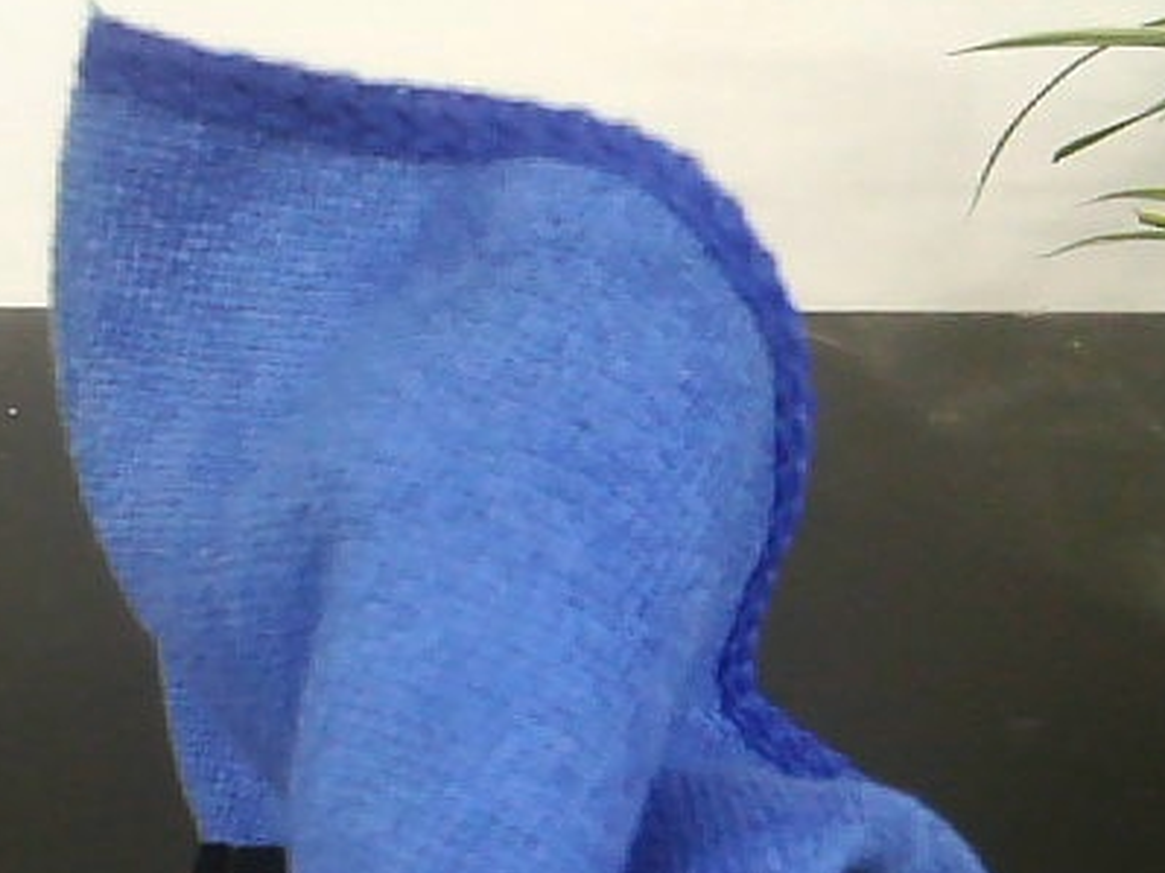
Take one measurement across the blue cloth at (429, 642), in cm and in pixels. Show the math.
Physical size ≈ 5.4 cm
Edges: (173, 720), (788, 535)
Size in pixels = sqrt((788 - 173)^2 + (720 - 535)^2) = 642 px
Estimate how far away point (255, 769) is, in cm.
12.0
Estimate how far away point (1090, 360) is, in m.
0.833
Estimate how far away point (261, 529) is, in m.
0.106
